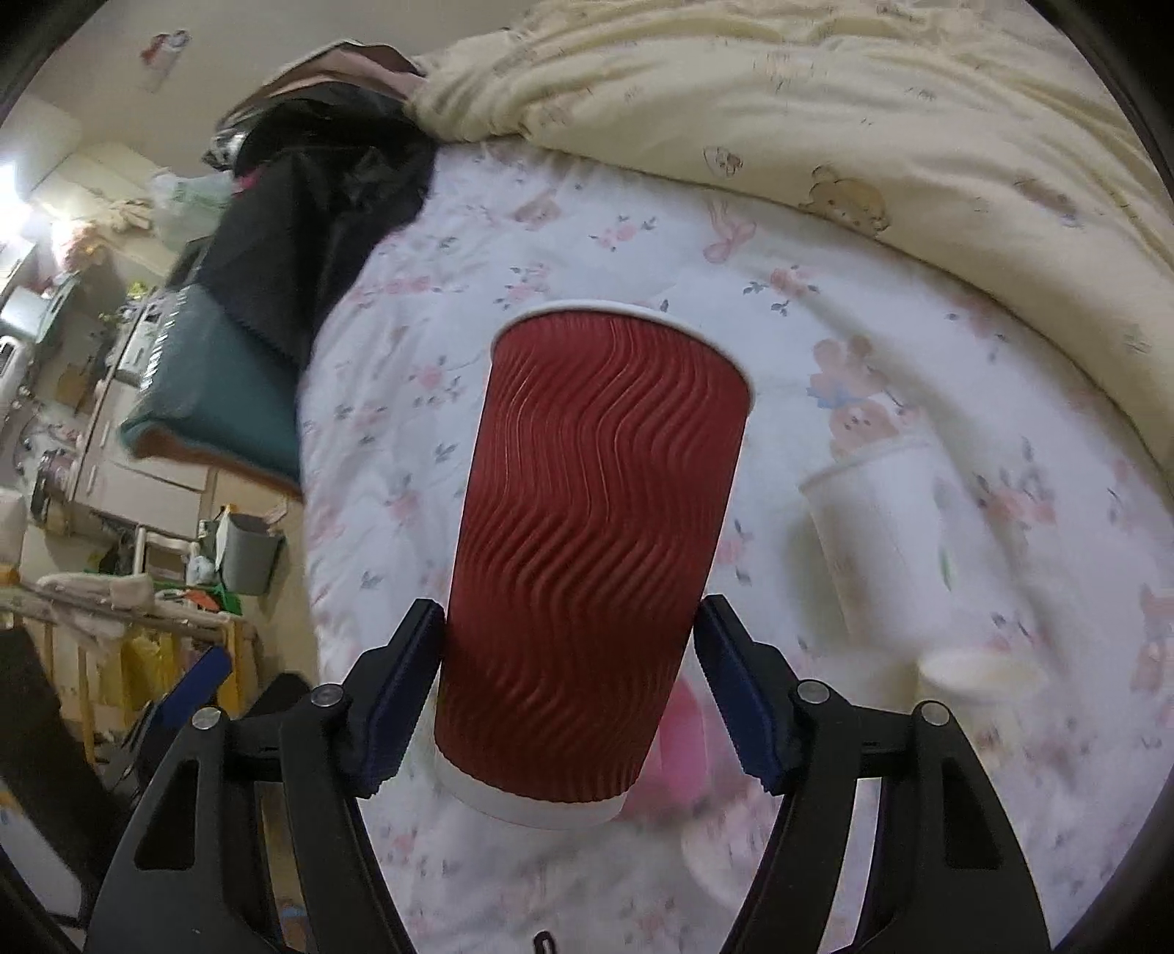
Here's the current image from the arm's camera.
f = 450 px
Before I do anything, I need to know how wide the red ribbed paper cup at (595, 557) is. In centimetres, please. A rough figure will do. 6 centimetres.
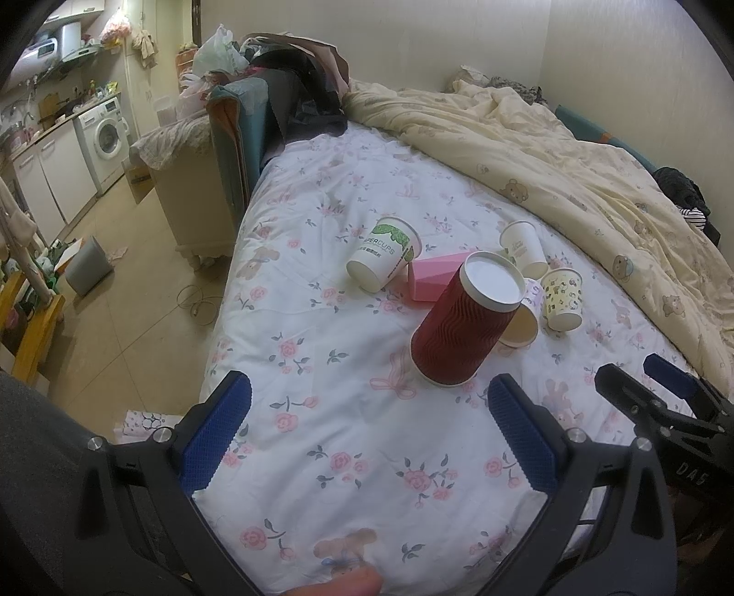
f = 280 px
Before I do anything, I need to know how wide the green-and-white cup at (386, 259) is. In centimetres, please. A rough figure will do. 6 centimetres.
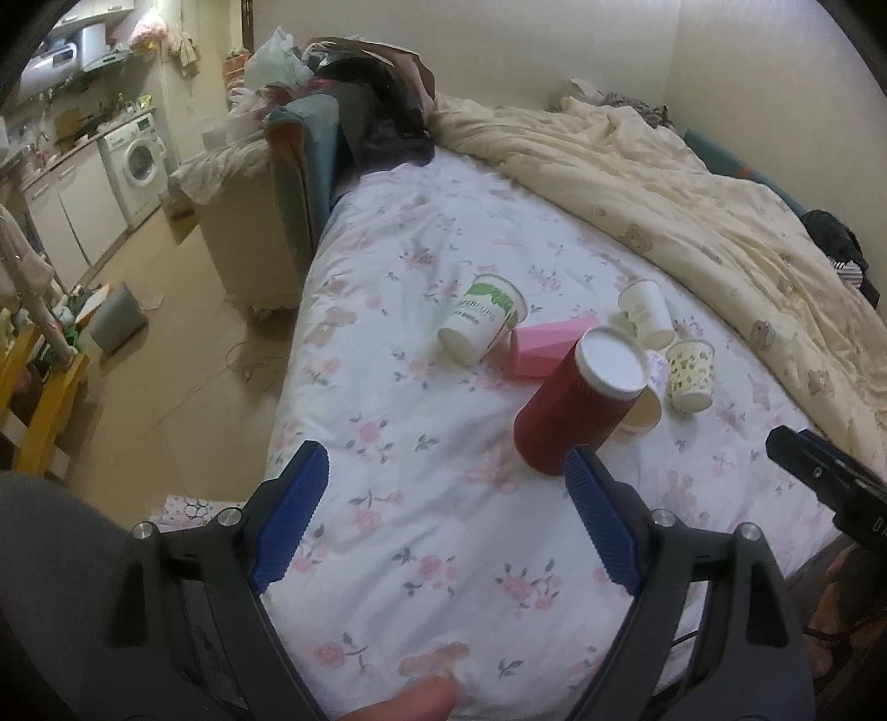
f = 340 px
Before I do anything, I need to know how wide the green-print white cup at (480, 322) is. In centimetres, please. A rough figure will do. 6 centimetres.
